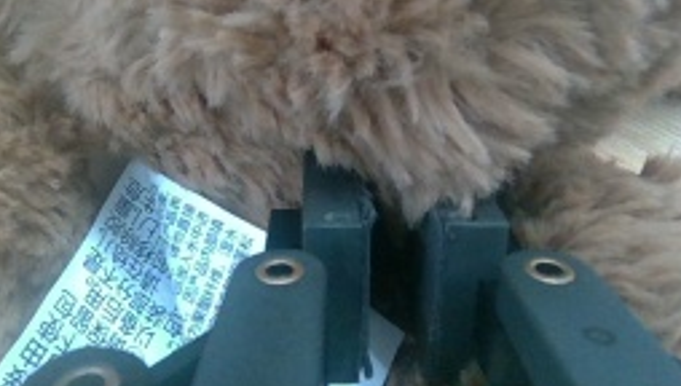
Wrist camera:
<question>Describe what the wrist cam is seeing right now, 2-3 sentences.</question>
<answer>A close-up of brown, shaggy fur fills most of the view, with the dark gripper jaws right up against it. A white tag with printed characters sticks out on the left, partly behind the gripper. A bit of light-coloured surface shows at the right edge.</answer>
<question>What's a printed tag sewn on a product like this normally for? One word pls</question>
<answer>Information</answer>
<question>i need the depth for the white label seen at 143,298
In m, please. Answer in a sentence.</question>
<answer>The depth is 0.102 m.</answer>
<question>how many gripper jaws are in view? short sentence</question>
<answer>There are two gripper jaws in view.</answer>
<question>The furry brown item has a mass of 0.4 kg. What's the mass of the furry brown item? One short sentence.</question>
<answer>The furry brown item has a mass of 0.4 kg.</answer>
<question>Need depth of the spot at pixel 44,154 from the camera. In m, please. Tell me briefly.</question>
<answer>Depth: 0.112 m.</answer>
